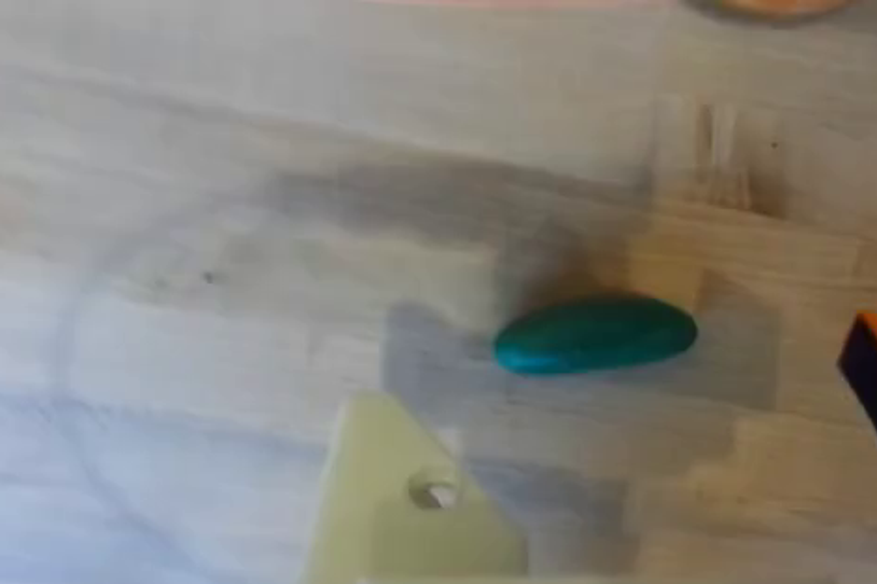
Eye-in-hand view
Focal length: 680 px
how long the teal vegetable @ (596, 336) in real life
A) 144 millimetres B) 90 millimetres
B
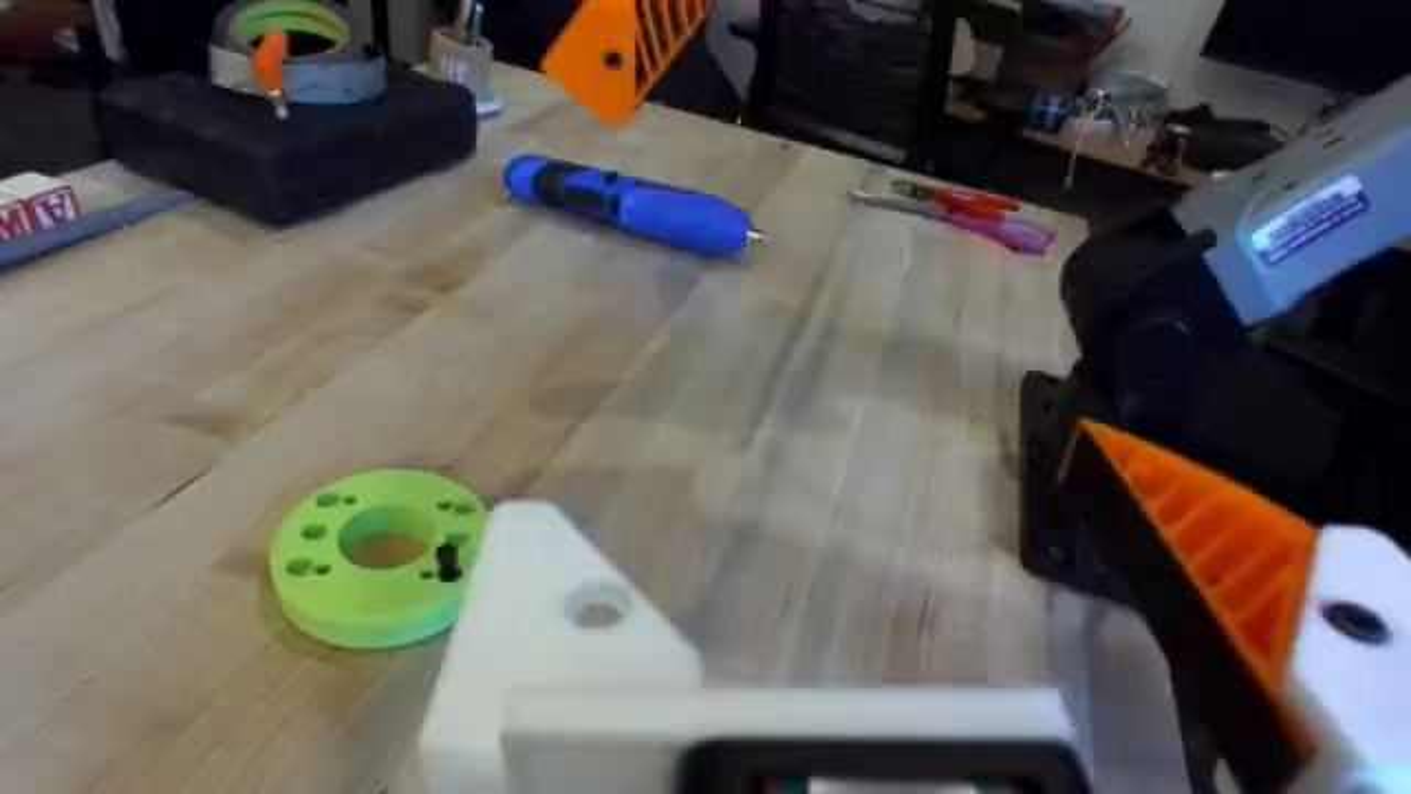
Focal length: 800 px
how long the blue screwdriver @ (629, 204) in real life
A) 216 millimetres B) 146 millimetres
A
